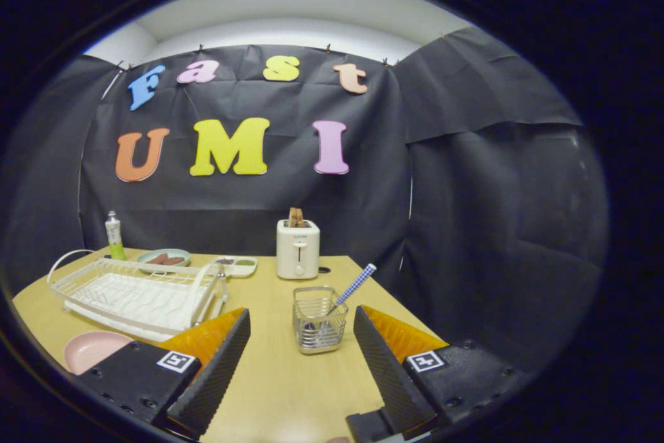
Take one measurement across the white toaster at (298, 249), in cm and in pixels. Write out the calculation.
Actual span ≈ 11.9 cm
Edge pixels: (276, 249), (319, 249)
Span in pixels = 319 - 276 = 43 px
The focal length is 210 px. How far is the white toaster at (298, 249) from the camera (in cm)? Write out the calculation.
Distance = focal length × actual span / span in pixels = 210 × 11.9 / 43 = 58.1 cm
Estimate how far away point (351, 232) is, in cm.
97.4
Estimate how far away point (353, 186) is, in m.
0.94
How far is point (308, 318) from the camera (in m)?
0.26
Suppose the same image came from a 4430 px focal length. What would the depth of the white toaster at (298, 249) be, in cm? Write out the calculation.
Distance = focal length × actual span / span in pixels = 4430 × 11.9 / 43 = 1226.0 cm
